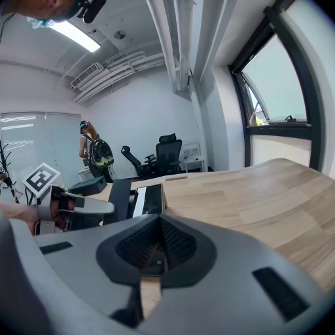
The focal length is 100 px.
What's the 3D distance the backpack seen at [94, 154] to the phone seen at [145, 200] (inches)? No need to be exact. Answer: 52 in
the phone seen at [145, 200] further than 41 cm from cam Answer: No
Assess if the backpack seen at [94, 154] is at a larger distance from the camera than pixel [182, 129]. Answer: No
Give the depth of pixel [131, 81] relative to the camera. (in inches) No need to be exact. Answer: 75 in
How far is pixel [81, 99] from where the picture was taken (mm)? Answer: 1793 mm
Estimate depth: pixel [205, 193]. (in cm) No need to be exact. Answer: 33 cm
